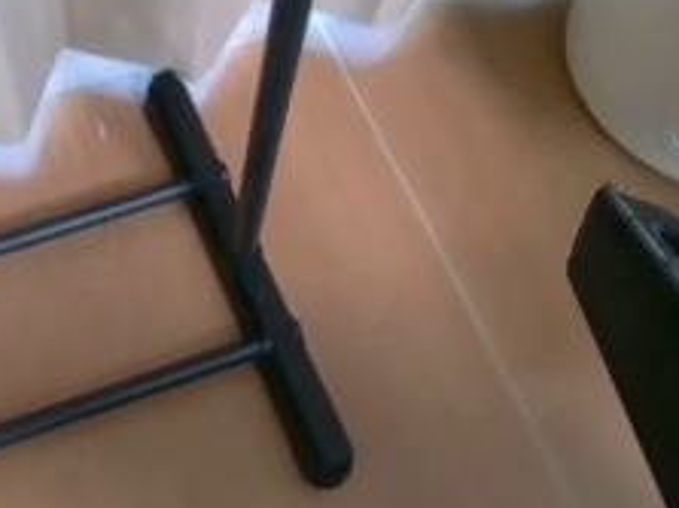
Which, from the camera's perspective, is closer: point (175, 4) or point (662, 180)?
point (175, 4)

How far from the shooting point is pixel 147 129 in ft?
3.081

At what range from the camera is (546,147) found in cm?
101.1

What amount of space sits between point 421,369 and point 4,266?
1.227ft

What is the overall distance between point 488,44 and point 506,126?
10.0cm

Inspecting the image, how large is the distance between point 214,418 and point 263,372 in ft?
0.188

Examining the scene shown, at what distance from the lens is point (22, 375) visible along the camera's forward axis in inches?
31.78

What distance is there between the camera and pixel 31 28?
0.811 metres

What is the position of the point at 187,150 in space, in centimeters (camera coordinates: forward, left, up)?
(90.6, 14.2, 9.5)

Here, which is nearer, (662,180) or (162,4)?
(162,4)

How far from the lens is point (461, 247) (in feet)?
3.094

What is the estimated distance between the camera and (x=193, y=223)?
0.901m

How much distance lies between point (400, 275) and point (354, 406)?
13.3cm

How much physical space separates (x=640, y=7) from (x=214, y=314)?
1.433 ft

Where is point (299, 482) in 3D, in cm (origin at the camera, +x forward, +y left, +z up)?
(81.3, 3.6, -18.5)

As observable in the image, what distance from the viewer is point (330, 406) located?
820 millimetres

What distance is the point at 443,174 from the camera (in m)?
0.976

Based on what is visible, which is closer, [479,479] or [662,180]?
[479,479]

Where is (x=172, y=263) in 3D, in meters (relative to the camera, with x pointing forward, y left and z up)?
(0.881, 0.152, -0.008)

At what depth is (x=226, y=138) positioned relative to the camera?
952 millimetres

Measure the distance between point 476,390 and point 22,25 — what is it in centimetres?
48.8
